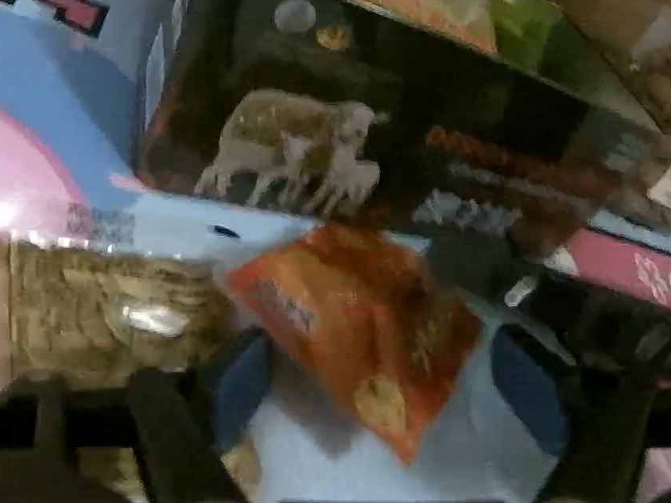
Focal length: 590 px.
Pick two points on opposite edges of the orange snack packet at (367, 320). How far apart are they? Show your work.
Physical span ≈ 6.8 cm
Edge pixels: (289, 242), (448, 401)
Span in the image = sqrt((448 - 289)^2 + (401 - 242)^2) = 225 px
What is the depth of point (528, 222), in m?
0.247
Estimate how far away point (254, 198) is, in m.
0.191
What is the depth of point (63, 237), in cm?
14.7
